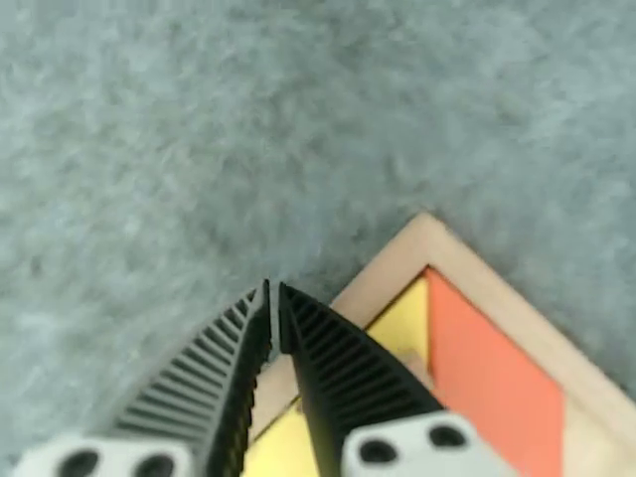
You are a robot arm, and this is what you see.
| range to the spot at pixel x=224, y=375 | 8.9 centimeters |
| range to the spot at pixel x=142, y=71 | 12.0 centimeters |
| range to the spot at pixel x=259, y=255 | 12.3 centimeters |
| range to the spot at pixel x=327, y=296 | 12.3 centimeters |
